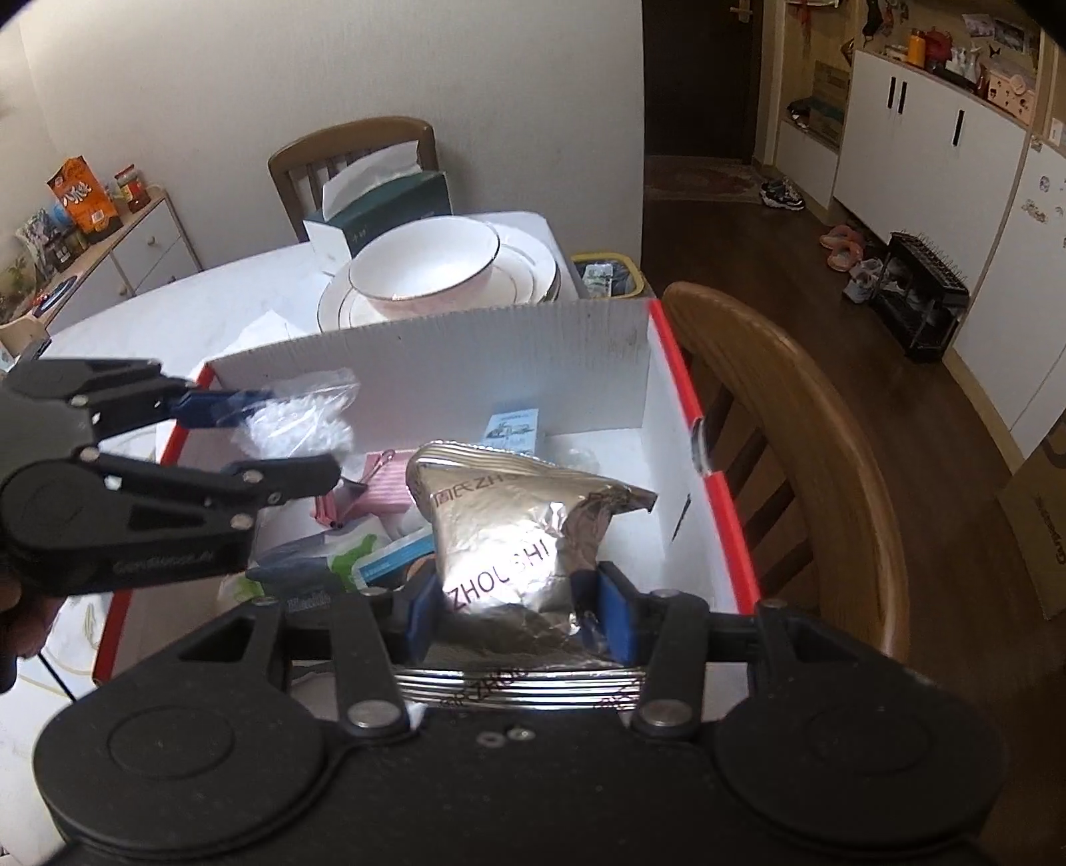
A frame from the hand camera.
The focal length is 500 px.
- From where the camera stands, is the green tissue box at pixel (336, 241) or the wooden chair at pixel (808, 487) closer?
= wooden chair
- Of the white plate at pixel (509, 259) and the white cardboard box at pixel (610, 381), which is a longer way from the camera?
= white plate
